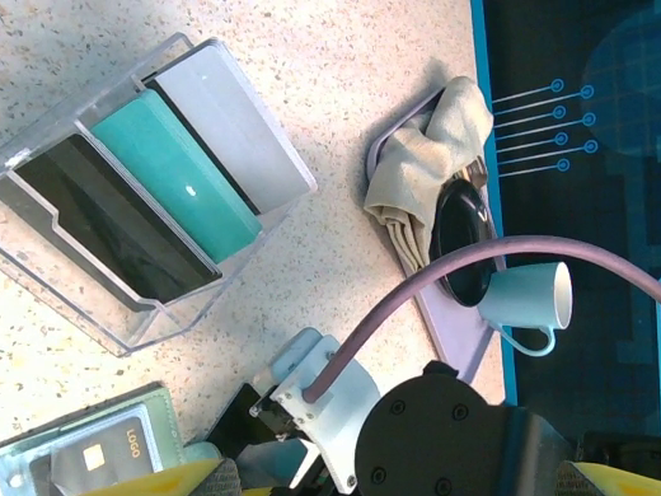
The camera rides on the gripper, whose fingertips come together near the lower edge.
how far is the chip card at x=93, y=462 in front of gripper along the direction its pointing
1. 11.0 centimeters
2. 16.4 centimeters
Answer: 1. 11.0 centimeters
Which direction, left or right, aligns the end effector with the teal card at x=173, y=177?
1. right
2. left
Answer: 2. left
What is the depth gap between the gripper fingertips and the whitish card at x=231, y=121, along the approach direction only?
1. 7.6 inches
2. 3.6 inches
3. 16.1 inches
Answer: 1. 7.6 inches
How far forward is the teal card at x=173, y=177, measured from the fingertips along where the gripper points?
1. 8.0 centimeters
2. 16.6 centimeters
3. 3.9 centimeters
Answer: 2. 16.6 centimeters
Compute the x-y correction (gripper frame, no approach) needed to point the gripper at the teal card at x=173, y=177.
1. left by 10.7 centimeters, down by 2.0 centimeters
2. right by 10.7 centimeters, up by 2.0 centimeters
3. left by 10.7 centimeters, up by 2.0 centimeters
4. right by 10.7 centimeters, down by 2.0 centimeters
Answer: 3. left by 10.7 centimeters, up by 2.0 centimeters
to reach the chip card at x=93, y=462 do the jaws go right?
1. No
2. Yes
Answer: 1. No
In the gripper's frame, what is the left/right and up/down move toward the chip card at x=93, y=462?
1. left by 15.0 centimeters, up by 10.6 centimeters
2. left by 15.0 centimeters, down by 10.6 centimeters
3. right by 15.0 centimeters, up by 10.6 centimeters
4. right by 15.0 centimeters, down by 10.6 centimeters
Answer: 2. left by 15.0 centimeters, down by 10.6 centimeters
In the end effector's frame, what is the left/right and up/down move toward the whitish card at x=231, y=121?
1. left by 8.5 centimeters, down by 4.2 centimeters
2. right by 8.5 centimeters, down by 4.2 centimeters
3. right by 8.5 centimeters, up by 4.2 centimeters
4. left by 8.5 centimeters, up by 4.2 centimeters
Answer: 4. left by 8.5 centimeters, up by 4.2 centimeters
